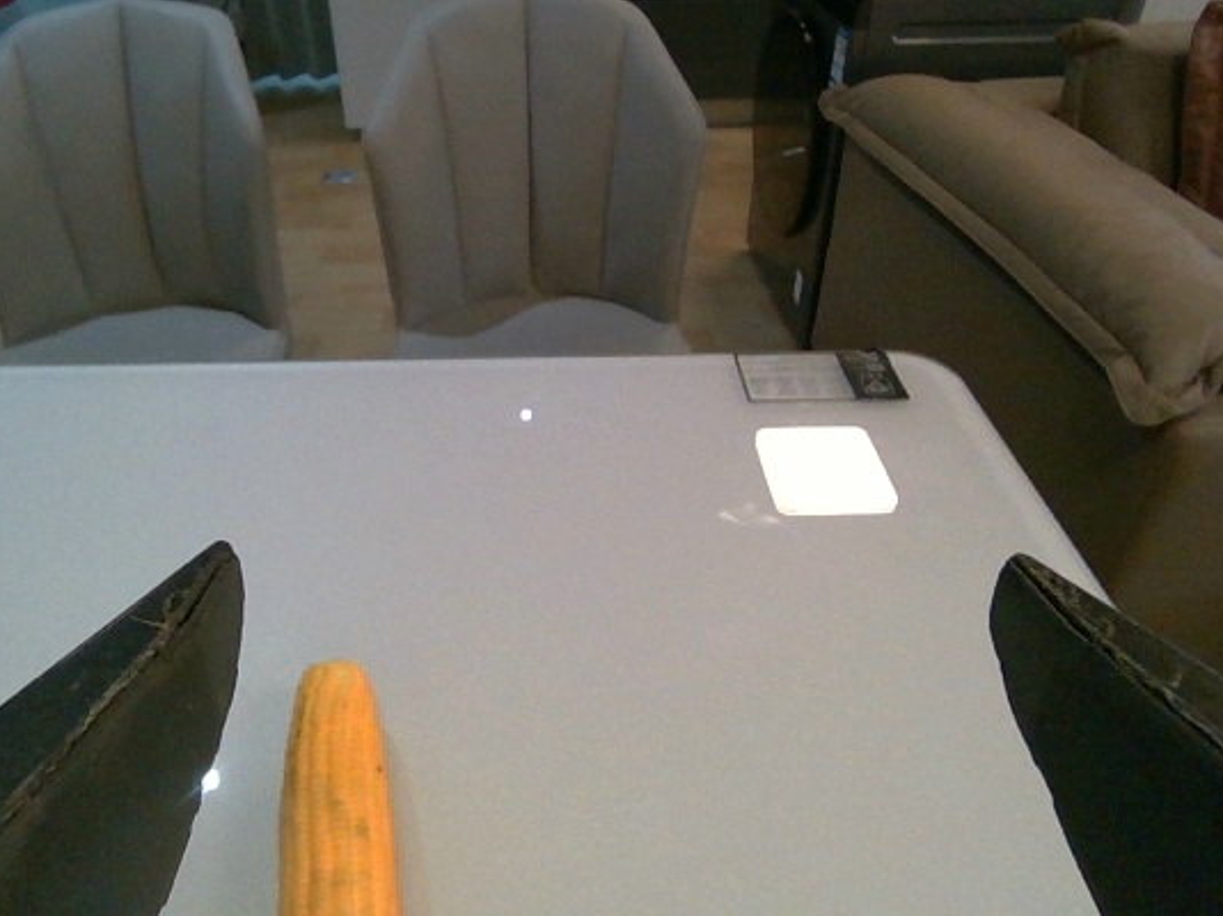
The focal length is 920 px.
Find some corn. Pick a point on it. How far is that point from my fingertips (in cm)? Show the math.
Where the fingertips would meet: pixel (612, 581), depth ≈ 10.0 cm
Corn: pixel (340, 864), depth ≈ 36.7 cm
Ahead = object depth − fingertip depth = 36.7 − 10.0 = 26.7 cm
Right of the fingertips ≈ -8.9 cm
Down from the fingertips ≈ 17.5 cm
Distance = √(ahead² + right² + down²) = √(26.7² + (-8.9)² + 17.5²) = 33.1 cm
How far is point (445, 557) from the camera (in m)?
0.614
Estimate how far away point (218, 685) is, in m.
0.093
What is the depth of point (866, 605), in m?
0.576
